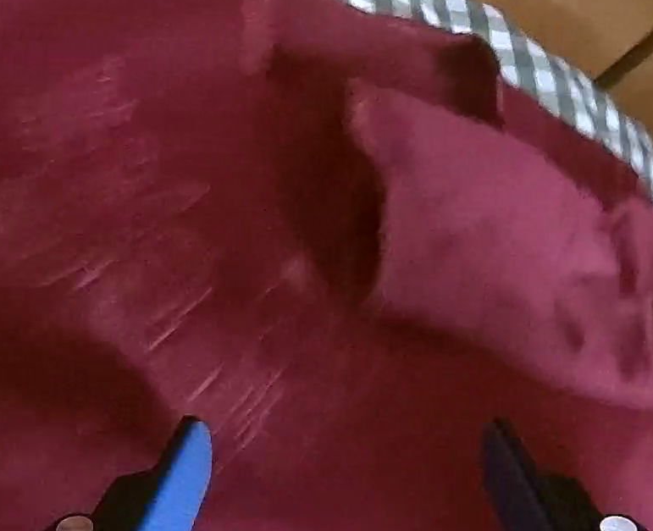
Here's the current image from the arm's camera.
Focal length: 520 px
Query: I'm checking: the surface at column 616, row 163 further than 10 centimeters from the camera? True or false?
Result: true
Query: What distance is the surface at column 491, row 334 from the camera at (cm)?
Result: 18.0
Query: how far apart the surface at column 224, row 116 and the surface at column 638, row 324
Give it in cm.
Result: 20.8
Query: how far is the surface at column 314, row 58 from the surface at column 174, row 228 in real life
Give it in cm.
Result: 10.9
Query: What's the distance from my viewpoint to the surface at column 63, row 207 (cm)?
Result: 13.6
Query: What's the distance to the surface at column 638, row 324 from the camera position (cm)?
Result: 22.1
